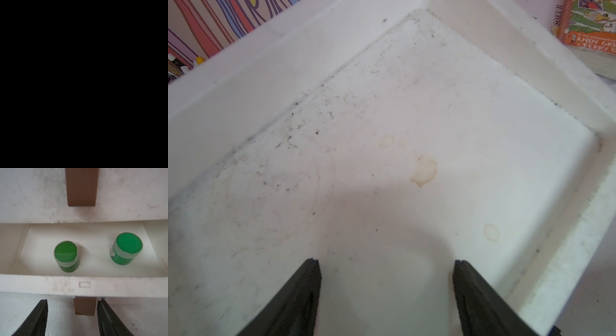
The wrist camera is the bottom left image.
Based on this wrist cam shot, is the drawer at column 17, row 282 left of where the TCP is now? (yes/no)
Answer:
Yes
